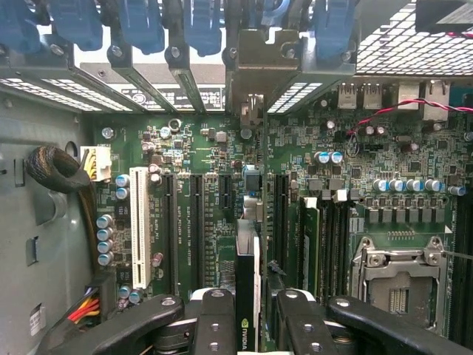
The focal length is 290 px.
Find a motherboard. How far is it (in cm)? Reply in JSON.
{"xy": [353, 211], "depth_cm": 22.0}
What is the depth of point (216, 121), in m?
0.212
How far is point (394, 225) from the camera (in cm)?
22.3
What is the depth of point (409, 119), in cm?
21.2
